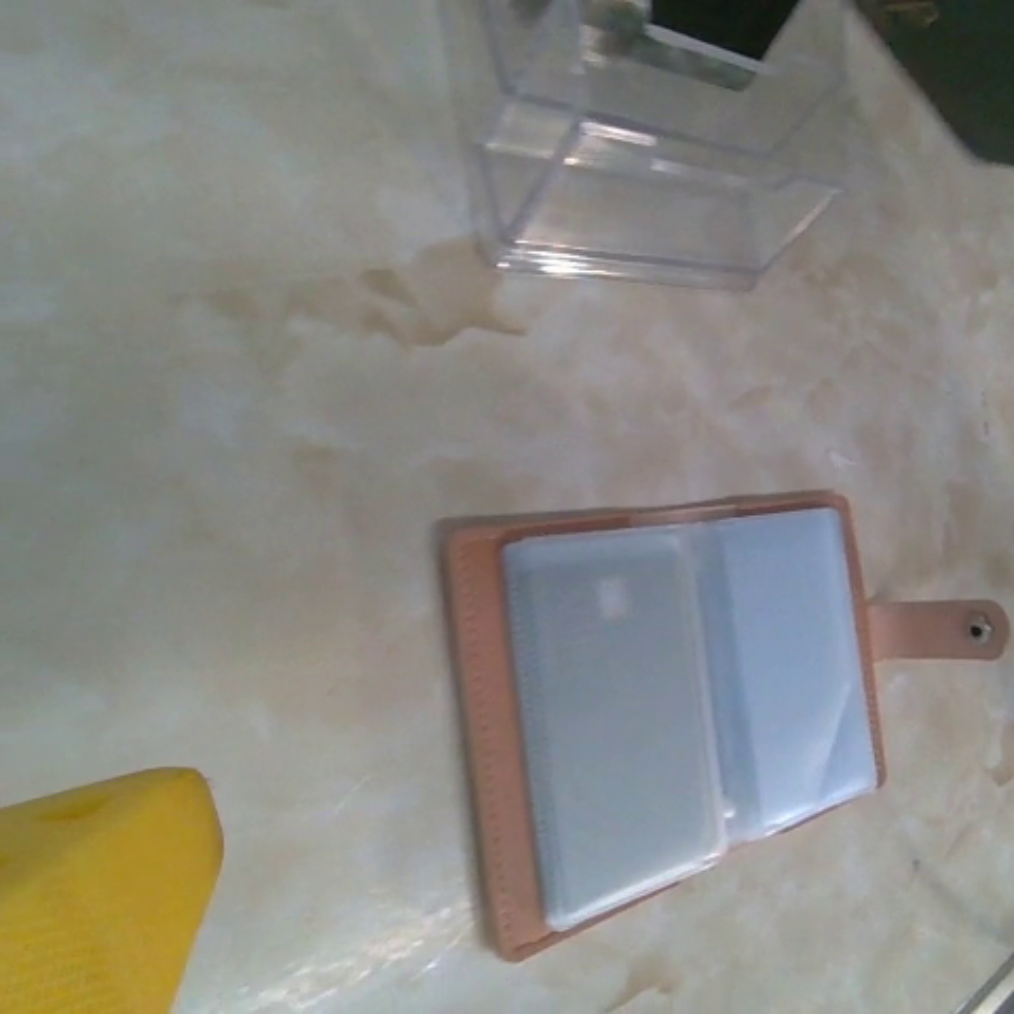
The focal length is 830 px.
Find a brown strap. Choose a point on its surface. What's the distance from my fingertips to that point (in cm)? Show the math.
Where the fingertips would meet: pixel (631, 817), depth ≈ 9.4 cm
Brown strap: pixel (968, 628), depth ≈ 28.5 cm
Ahead = object depth − fingertip depth = 28.5 − 9.4 = 19.1 cm
Right of the fingertips ≈ 11.8 cm
Down from the fingertips ≈ 0.5 cm
Straight-line distance = √(ahead² + right² + down²) = √(19.1² + 11.8² + 0.5²) = 22.5 cm
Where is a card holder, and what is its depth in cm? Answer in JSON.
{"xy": [668, 702], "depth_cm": 23.1}
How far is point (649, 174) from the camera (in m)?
0.263
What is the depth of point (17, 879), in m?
0.066
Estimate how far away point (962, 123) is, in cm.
18.8
